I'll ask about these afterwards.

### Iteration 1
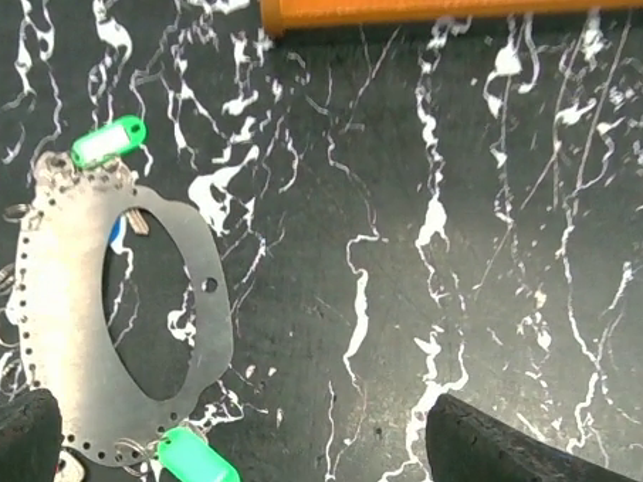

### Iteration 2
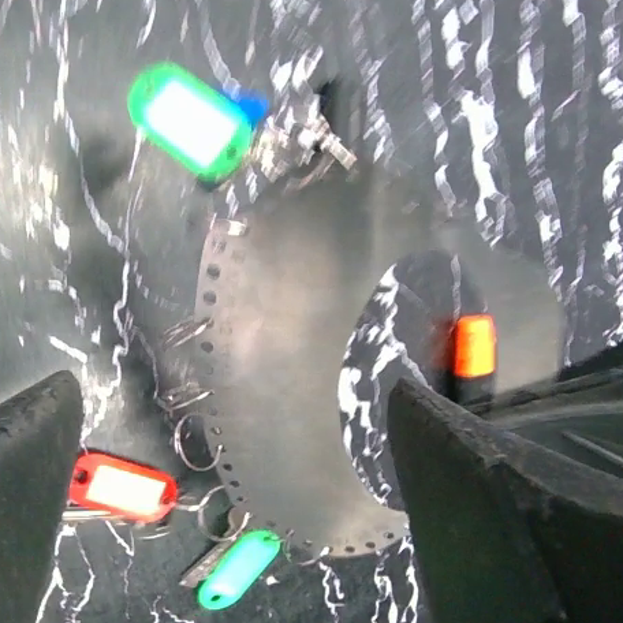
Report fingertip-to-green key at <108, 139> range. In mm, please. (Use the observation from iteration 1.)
273 millimeters
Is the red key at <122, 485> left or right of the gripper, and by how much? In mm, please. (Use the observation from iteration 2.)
47 millimeters left
